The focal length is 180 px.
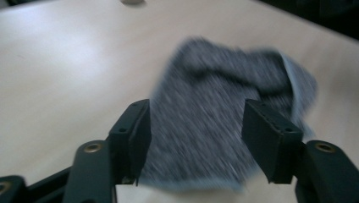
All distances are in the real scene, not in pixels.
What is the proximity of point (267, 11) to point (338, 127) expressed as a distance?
0.337 m

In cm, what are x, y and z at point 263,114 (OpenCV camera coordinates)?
(3.6, 0.6, 7.9)

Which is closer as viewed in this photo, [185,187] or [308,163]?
[308,163]

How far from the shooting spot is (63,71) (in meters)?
0.232

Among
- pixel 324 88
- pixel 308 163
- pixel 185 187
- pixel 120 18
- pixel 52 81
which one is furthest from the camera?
pixel 120 18

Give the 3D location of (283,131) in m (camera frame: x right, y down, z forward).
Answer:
(0.038, 0.011, 0.066)

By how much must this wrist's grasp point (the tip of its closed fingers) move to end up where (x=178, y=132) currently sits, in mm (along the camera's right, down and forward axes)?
(-11, 24, 73)

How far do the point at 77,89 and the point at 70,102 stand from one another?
0.019 m

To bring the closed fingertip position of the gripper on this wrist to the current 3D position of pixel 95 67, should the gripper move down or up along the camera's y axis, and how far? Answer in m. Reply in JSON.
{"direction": "up", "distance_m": 0.053}

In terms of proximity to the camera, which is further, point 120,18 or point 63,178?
point 120,18

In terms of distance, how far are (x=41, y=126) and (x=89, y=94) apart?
0.057 m

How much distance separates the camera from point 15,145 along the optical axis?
0.166 m

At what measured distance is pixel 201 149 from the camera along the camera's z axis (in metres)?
0.179

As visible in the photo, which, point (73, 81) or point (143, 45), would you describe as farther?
point (143, 45)

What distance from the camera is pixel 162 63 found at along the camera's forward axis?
0.268m

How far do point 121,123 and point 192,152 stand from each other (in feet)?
0.375

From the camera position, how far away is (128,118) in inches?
3.16

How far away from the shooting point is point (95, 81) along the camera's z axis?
0.229m

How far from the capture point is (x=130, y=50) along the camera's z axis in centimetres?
27.7

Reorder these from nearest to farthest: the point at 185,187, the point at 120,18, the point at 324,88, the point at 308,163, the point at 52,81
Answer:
1. the point at 308,163
2. the point at 185,187
3. the point at 52,81
4. the point at 324,88
5. the point at 120,18

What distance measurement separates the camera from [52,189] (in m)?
0.060

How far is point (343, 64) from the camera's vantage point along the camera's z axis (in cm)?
33.4

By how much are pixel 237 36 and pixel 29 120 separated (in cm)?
34.3

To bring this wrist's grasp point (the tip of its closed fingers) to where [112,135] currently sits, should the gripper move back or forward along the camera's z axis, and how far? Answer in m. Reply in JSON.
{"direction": "back", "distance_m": 0.045}

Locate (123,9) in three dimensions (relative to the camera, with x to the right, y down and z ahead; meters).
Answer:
(-0.110, -0.180, 0.357)

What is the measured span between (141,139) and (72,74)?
198 mm

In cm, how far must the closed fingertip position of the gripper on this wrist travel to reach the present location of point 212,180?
8.2
